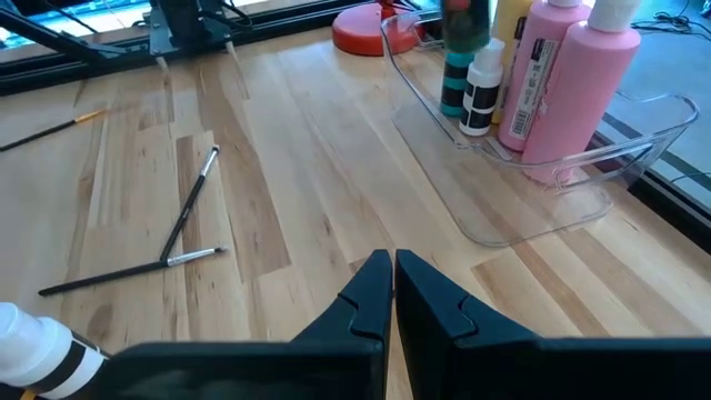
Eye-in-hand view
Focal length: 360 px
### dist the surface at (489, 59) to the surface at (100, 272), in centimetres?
41.0 centimetres

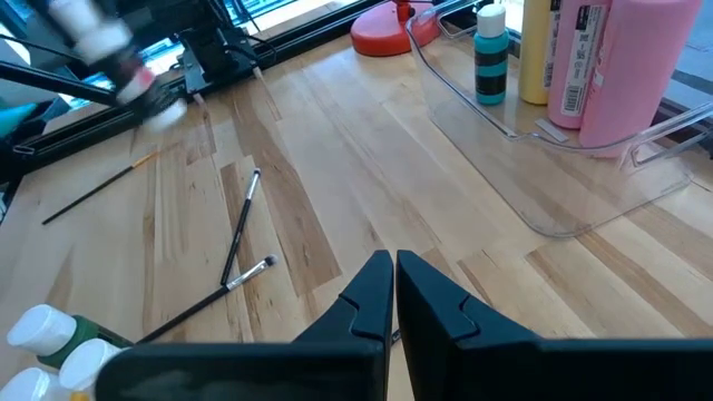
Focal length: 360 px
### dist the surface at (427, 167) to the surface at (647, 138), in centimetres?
19.0 centimetres

